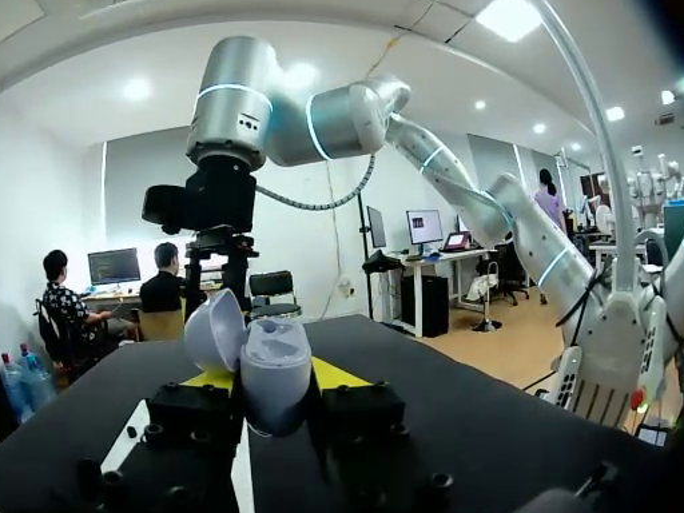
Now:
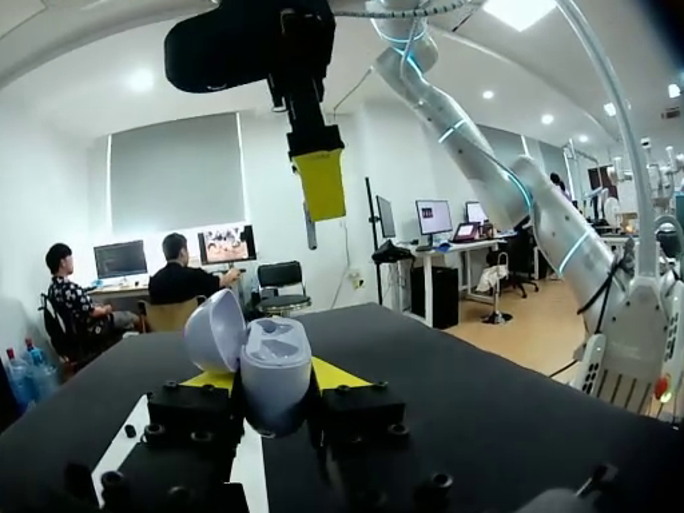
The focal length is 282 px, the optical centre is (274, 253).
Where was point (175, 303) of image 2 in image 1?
[167, 312]
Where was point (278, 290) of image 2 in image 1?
[270, 299]
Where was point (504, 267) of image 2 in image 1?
[494, 276]
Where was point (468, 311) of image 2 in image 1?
[458, 319]
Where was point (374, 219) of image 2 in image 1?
[365, 229]
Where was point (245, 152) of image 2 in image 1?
hidden
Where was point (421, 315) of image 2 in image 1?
[411, 324]
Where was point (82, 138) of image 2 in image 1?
[77, 144]
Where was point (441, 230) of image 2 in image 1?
[431, 240]
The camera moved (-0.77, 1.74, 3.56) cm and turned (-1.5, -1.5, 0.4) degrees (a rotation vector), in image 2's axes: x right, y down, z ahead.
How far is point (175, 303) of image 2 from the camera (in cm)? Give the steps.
In image 1: (167, 312)
Lens distortion: too large to triangulate
Depth by eye ≈ 156.0 cm
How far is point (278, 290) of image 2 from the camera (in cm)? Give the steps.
In image 1: (270, 299)
Lens distortion: small
Without the rotation = (270, 299) rotated by (1.5, 1.5, -0.4) degrees = (278, 291)
Shift in y = 291 - 290 = 1 px, too small to triangulate
Depth by eye ≈ 214.5 cm
